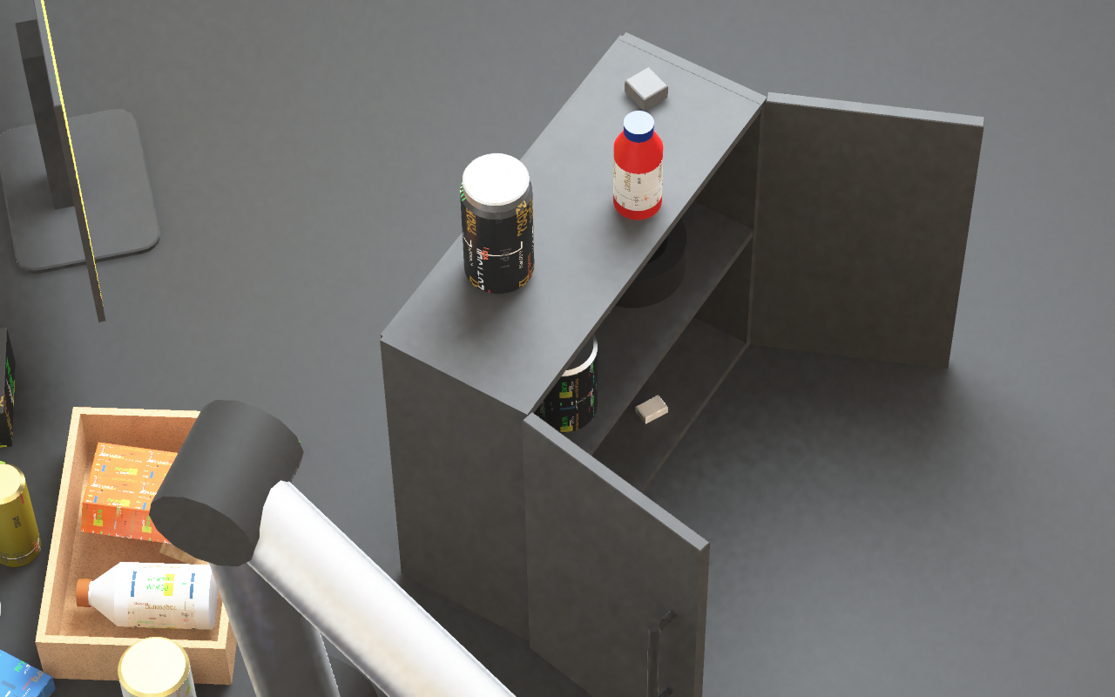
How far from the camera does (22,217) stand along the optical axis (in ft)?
12.688

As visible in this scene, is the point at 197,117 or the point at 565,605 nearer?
the point at 565,605

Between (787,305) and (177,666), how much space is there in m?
0.805

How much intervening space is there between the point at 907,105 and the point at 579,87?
2.210 feet

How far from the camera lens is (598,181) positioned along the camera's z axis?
335.0 cm

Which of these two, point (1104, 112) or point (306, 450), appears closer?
point (306, 450)

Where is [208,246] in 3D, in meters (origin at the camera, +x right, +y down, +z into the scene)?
(-0.408, -0.119, 3.852)

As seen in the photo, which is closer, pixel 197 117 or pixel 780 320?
pixel 780 320

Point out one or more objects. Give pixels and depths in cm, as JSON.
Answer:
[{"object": "monitor", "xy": [47, 183], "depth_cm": 389.7}]

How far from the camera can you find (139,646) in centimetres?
341.0

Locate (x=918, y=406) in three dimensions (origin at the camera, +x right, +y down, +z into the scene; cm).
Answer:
(40.6, 6.5, 370.9)

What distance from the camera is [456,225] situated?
386.7 cm

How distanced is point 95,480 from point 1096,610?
3.564 feet

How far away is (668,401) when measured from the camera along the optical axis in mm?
3702

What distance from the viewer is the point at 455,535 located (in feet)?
11.324

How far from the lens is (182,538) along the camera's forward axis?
9.771ft

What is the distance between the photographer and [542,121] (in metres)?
3.957

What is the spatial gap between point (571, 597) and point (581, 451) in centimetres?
26.0
